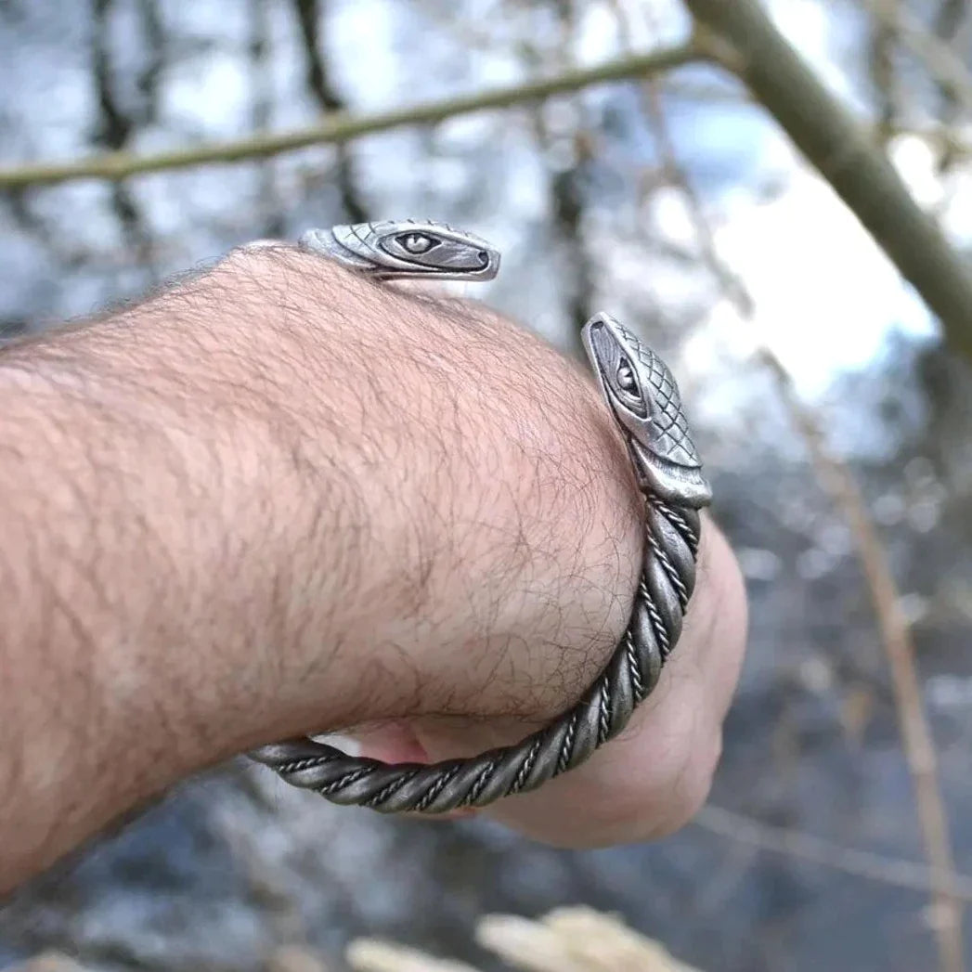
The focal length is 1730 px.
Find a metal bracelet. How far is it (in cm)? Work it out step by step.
Position in the image: (654, 589)
Opposite edges: (498, 259), (509, 793)
Size in the image = √((509 − 498)² + (793 − 259)²) = 534 px
Actual size ≈ 6.4 cm
Distance = focal length × actual size ÷ size in the image = 1730 × 6.4 ÷ 534 = 20.7 cm
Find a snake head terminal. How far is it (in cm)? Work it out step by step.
Position in the image: (406, 251)
Opposite edges: (301, 239), (498, 259)
Size in the image = √((498 − 301)² + (259 − 239)²) = 198 px
Actual size ≈ 2.6 cm
Distance = focal length × actual size ÷ size in the image = 1730 × 2.6 ÷ 198 = 22.7 cm
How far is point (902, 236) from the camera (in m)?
0.252
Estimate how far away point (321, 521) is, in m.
0.177
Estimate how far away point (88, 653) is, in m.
0.160
